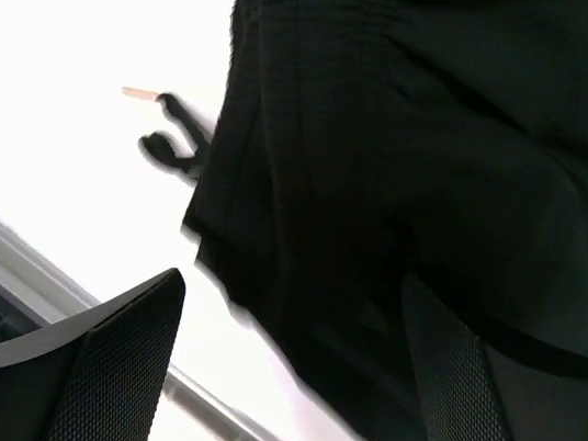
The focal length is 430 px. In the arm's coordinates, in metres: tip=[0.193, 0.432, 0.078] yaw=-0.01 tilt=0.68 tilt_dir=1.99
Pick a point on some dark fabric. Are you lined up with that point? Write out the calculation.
Dark fabric: pixel (397, 160)
Where the gripper would land if lowered straight down: (334, 237)
Offset right in the picture ≈ 0.033 m
Offset up in the picture ≈ 0.041 m
Picture right, in the arm's axes = (cos(yaw), sin(yaw)) = (cos(-0.01), sin(-0.01)) = (1.000, -0.010)
Picture up, in the arm's axes = (-sin(yaw), cos(yaw)) = (0.010, 1.000)
Move = offset right × picture right + offset up × picture up = 0.033 × (1.000, -0.010) + 0.041 × (0.010, 1.000) = (0.033, 0.041) m
New position = tip + move = (0.193, 0.432) + (0.033, 0.041) = (0.226, 0.473) m
Distance to move = √(0.033² + 0.041²) = 0.053 m
Lined up (within 0.02 m)? 0.053 ≥ 0.02, so no
